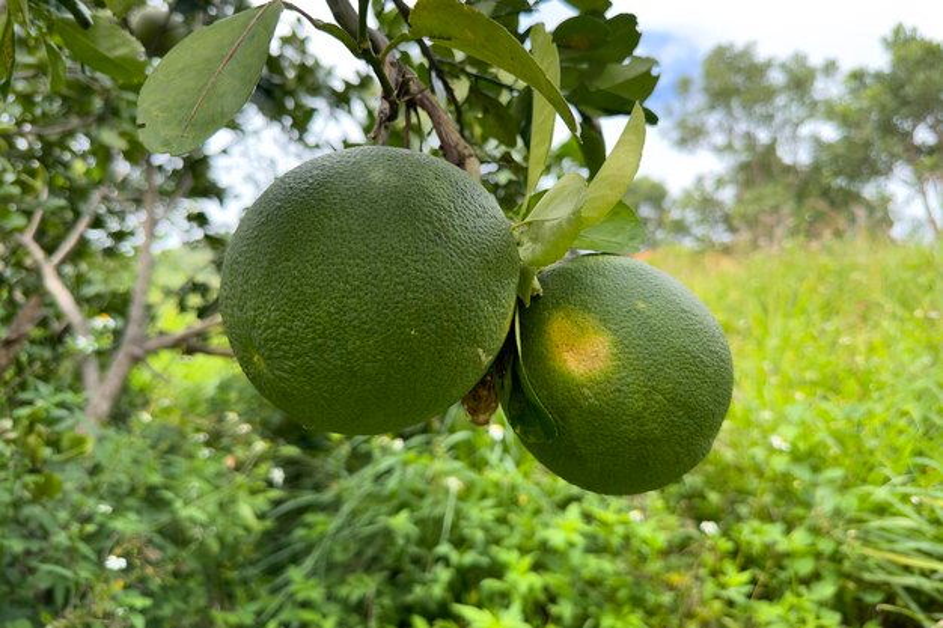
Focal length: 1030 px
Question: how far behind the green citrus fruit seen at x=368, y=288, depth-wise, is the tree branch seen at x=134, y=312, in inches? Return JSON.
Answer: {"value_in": 36.2}

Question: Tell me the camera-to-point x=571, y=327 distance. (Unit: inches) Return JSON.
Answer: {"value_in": 20.1}

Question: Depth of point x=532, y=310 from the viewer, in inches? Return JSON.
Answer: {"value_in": 20.5}

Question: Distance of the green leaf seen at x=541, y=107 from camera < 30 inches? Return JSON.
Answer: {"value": true}

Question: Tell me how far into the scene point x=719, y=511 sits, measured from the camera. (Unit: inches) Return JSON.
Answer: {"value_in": 58.3}

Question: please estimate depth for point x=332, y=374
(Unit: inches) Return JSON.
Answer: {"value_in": 17.3}

